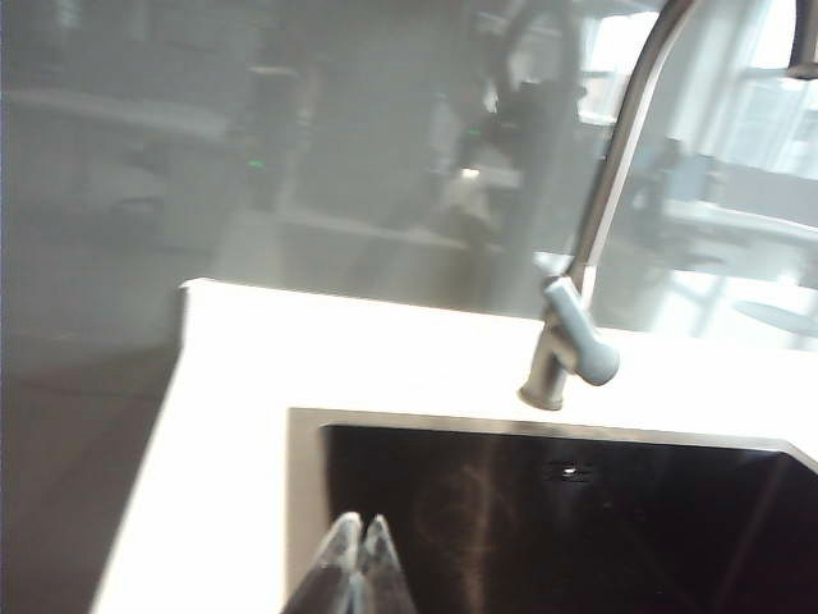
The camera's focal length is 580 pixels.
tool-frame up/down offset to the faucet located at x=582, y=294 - down 15.9 cm
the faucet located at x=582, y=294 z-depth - 51.4 cm
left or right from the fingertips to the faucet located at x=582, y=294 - right
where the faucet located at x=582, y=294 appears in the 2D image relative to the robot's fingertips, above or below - above
